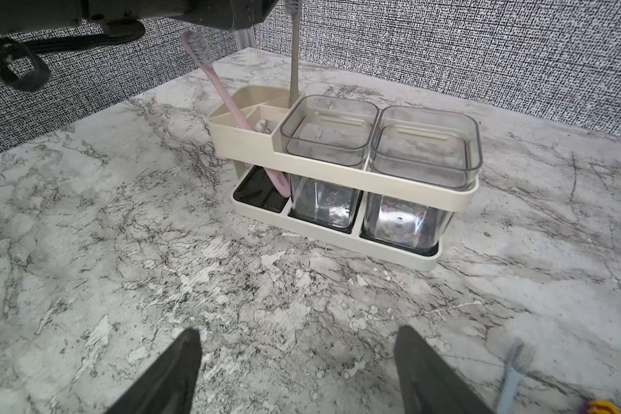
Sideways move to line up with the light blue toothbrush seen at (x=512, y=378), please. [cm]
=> right: 15.2 cm
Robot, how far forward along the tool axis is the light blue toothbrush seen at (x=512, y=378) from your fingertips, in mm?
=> 52 mm
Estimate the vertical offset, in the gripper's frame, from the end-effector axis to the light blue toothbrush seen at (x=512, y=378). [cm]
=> down: 10.5 cm
